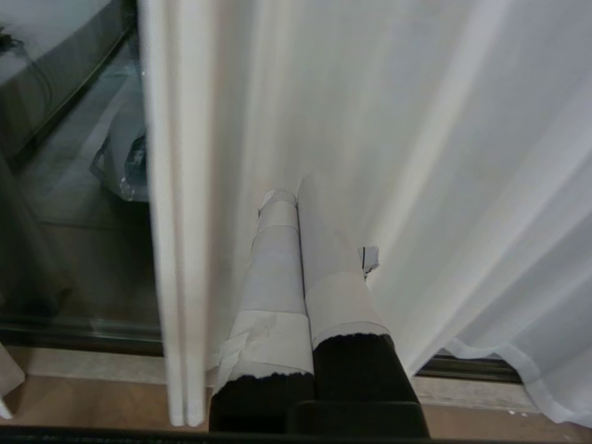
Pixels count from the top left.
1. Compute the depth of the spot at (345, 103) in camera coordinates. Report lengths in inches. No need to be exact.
Around 18 inches.
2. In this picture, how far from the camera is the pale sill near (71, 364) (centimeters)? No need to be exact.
I'd say 104 centimeters.
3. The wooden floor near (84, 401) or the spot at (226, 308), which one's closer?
I'd say the spot at (226, 308).
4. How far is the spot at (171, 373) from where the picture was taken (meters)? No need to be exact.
Somewhere near 0.78 meters.
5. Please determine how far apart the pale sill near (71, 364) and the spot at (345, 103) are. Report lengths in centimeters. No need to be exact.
Just about 103 centimeters.
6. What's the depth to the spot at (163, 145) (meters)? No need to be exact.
Its depth is about 0.43 meters.
